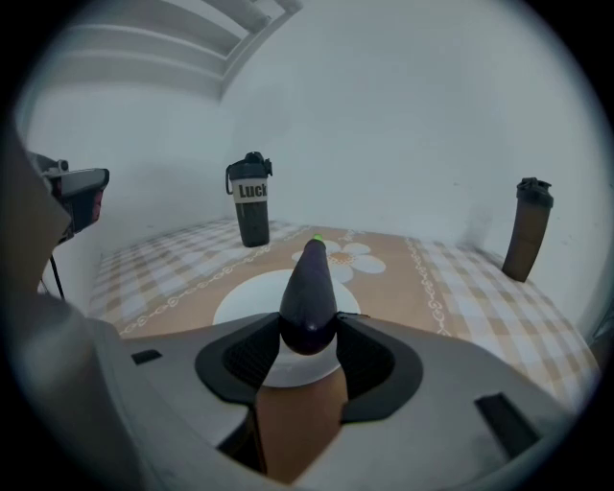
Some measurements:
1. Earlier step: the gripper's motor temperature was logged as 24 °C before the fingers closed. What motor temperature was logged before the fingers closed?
24 °C
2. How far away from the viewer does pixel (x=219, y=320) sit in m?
0.128 m
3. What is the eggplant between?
The eggplant is between the two black fingers of the gripper.
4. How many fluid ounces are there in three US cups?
There are 24 US fluid ounces in three US cups.
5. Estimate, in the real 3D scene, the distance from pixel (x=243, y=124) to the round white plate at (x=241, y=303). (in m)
0.734 m
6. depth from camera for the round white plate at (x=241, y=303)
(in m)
0.156 m
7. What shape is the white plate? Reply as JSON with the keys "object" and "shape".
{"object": "white plate", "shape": "round"}
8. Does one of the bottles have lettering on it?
Yes, the bottle on the left has lettering on a light band.
